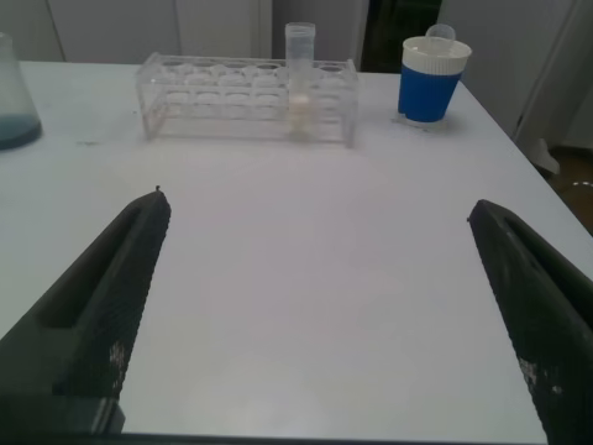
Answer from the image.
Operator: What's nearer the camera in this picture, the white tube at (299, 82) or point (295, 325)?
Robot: I'd say point (295, 325).
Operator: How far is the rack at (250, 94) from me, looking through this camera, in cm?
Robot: Somewhere near 44.2 cm.
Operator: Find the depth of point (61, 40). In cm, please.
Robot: It's about 128.3 cm away.
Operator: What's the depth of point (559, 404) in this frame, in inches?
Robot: It's roughly 3.2 in from the lens.
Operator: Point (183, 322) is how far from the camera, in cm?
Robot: Roughly 26.8 cm from the viewpoint.
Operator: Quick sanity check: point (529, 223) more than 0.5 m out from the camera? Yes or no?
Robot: No.
